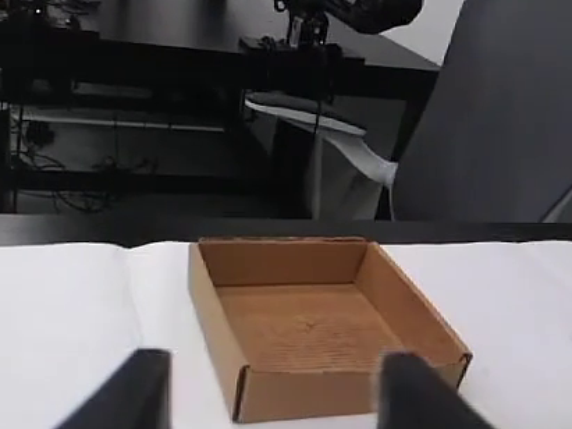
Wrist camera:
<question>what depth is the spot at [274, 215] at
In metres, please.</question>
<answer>It's roughly 2.295 m from the lens.</answer>
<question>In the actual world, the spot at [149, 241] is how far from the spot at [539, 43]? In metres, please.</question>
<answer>Estimated: 0.794 m.</answer>
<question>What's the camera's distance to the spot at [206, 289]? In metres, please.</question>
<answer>It's roughly 0.464 m from the lens.</answer>
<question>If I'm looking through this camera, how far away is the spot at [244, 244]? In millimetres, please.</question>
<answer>Its depth is about 525 mm.</answer>
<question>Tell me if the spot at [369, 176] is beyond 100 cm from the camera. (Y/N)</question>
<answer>Y</answer>
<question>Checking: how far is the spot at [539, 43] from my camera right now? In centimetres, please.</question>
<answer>111.2 cm, roughly.</answer>
